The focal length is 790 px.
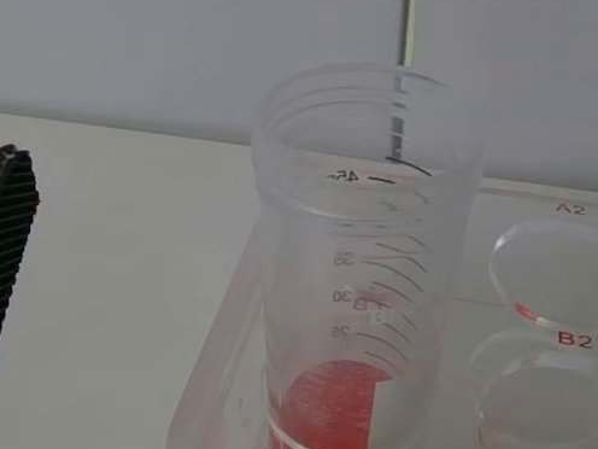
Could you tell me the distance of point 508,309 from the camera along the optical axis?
0.757ft

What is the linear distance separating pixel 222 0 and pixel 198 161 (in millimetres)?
62

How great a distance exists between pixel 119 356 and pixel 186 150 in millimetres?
101

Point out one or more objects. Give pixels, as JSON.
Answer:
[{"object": "upright red-pigment tube", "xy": [357, 331]}]

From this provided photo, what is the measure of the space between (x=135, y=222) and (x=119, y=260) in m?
0.018

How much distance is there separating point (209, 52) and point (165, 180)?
49 mm

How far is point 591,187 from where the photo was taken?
0.939 ft

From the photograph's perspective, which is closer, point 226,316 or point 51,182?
point 226,316

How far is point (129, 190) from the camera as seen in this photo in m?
0.285

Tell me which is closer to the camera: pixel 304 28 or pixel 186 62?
pixel 304 28

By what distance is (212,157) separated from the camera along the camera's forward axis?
0.980 feet

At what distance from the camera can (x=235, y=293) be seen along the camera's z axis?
0.208 metres

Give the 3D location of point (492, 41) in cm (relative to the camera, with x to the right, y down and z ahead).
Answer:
(6.3, -6.0, 25.8)

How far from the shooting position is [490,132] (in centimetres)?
28.2

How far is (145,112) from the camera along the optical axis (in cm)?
31.1

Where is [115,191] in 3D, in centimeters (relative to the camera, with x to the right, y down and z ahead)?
(-6.7, -1.2, 28.4)

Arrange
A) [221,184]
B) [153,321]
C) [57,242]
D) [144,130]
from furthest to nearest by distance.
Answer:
1. [144,130]
2. [221,184]
3. [57,242]
4. [153,321]

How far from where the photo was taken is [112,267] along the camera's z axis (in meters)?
0.255
